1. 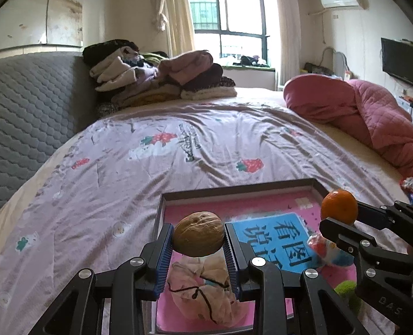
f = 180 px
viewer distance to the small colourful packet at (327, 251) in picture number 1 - 16.6 cm.
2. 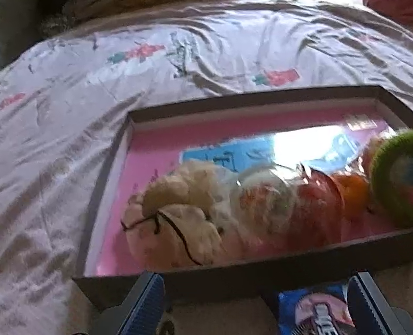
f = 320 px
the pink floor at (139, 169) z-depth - 31.0 cm.
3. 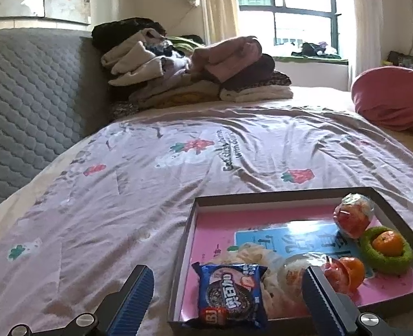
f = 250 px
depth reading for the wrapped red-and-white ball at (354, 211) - 28.2 cm.
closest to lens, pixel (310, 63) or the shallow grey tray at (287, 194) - The shallow grey tray at (287, 194).
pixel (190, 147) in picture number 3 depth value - 65.1 cm.
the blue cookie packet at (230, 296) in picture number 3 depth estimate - 17.9 cm.
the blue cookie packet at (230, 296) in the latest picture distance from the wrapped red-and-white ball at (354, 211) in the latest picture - 20.8 cm.
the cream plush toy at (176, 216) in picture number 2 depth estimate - 19.1 cm.
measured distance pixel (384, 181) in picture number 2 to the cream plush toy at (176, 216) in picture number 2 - 13.9 cm.
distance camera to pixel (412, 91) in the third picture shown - 63.8 cm.
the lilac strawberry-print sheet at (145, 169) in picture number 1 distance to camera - 39.8 cm.
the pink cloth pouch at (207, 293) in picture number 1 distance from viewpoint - 13.1 cm.
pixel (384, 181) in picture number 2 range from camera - 19.4 cm.
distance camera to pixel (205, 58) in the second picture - 52.3 cm.
